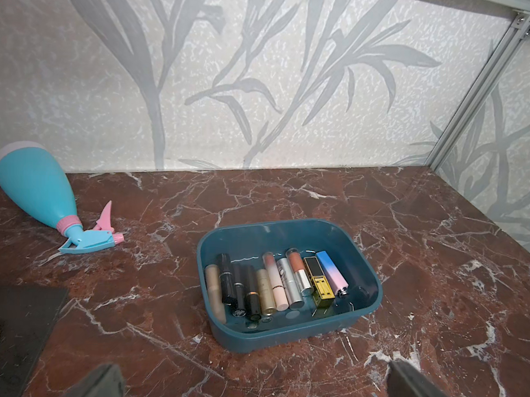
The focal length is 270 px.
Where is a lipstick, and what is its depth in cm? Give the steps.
Pixel: (280, 297)
Opposite edges: (266, 253), (283, 310)
Size in the image = √((283 - 266)² + (310 - 253)²) = 59 px
True size ≈ 9.3 cm
Distance from the camera = focal length · true size / size in the image = 270 · 9.3 / 59 = 42.6 cm
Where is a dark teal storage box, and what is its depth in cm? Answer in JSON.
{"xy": [247, 241], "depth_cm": 43.1}
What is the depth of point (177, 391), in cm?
30.8
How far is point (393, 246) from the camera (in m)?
0.543
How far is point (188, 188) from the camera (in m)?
0.562
